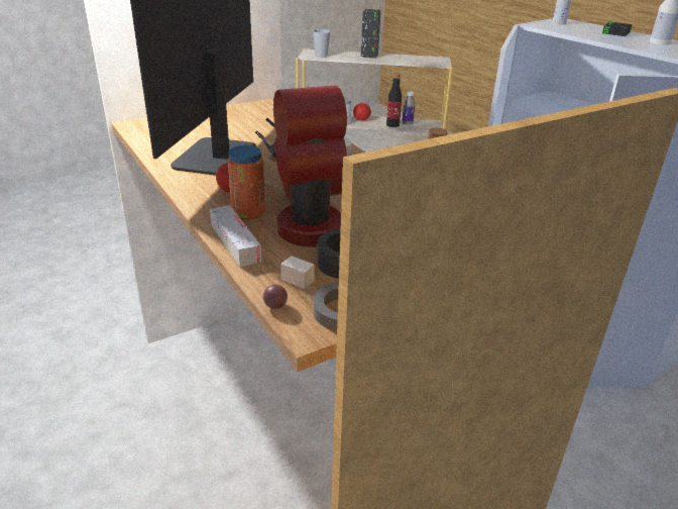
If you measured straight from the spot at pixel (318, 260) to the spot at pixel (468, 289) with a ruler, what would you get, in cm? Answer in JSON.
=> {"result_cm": 39.2}
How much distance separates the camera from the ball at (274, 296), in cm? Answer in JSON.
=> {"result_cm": 101.5}
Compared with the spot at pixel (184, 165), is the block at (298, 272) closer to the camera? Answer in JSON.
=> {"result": true}
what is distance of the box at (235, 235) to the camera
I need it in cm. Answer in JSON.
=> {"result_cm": 117.4}
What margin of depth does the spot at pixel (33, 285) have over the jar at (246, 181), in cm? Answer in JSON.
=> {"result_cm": 130.2}
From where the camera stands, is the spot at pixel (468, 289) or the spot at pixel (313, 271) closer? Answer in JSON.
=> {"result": "spot at pixel (468, 289)"}
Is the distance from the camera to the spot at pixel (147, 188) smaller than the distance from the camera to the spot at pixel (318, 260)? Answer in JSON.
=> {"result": false}
